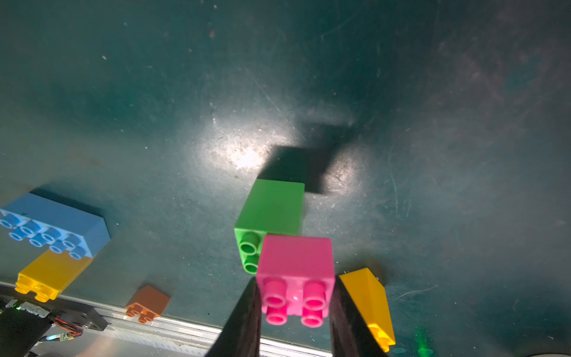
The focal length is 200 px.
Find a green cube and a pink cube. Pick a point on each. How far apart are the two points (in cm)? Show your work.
Green cube: at (272, 210), depth ≈ 10.9 cm
Pink cube: at (296, 272), depth ≈ 8.2 cm
Difference across the image ≈ 2.3 cm
Depth difference = 10.9 - 8.2 = 2.7 cm
Distance = √(difference across the image² + depth difference²) = √(2.3² + 2.7²) = 3.5 cm
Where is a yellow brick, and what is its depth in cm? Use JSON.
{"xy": [365, 289], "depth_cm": 15.2}
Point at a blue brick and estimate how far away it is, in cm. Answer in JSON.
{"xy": [54, 225], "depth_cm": 16.6}
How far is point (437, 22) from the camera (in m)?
0.079
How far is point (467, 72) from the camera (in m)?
0.086
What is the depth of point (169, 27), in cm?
9.4
